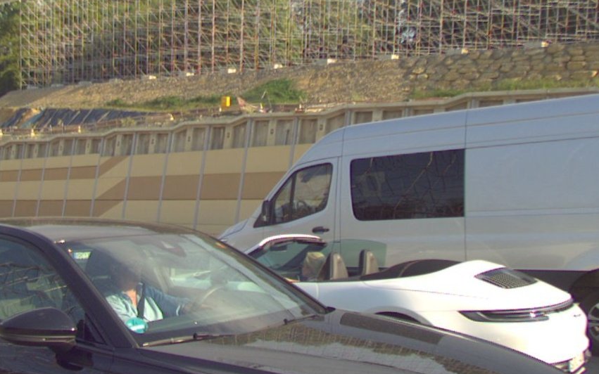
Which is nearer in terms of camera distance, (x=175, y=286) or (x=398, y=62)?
(x=175, y=286)

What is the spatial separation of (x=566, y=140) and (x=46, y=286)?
19.1 ft

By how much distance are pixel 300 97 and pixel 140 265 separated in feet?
253

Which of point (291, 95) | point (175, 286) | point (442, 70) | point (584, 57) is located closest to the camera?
point (175, 286)

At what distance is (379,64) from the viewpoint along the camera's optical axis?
8103cm

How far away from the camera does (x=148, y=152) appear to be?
72862mm

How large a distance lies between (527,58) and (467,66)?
17.4 feet

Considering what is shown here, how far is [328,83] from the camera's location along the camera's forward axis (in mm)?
81757

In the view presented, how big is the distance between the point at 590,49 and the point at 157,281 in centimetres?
7236

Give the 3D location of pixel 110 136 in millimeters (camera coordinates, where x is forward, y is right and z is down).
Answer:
(75515, -20857, -5582)

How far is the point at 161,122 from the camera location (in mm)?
75141

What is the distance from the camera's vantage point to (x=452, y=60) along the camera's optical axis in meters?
77.2

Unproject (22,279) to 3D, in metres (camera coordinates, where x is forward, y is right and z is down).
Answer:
(4.51, -1.88, 0.61)

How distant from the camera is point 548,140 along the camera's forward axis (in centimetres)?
826

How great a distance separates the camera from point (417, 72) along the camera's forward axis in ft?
255

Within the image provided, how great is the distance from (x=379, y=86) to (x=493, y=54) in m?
11.0

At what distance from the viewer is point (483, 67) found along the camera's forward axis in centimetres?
7470

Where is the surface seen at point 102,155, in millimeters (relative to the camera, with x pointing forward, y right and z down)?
(76081, -21961, -3507)

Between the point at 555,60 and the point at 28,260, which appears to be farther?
the point at 555,60

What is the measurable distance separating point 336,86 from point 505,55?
1667 centimetres

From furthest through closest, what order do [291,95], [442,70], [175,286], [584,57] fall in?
[291,95], [442,70], [584,57], [175,286]

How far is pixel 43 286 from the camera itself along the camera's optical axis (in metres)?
4.58

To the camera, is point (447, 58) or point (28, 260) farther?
point (447, 58)
